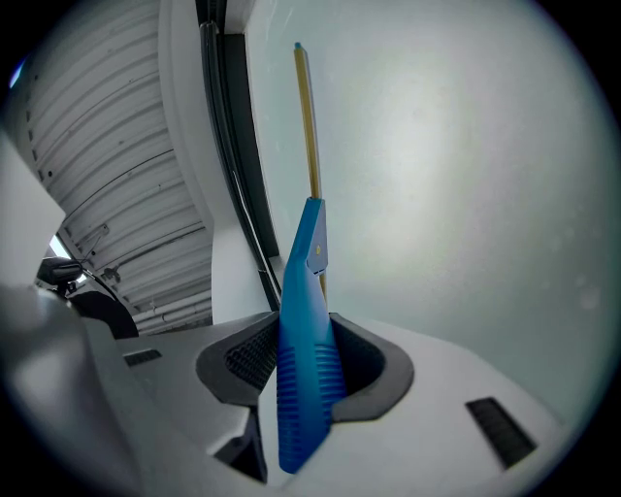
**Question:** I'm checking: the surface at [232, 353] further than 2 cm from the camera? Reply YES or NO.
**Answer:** YES

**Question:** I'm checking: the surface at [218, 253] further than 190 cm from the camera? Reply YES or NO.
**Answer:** NO

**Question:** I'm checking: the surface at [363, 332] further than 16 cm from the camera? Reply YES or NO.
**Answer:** NO

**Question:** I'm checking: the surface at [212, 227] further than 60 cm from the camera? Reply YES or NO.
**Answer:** YES

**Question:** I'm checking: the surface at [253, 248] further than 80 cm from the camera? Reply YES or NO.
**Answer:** NO

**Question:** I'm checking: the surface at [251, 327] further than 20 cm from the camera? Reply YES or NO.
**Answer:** NO

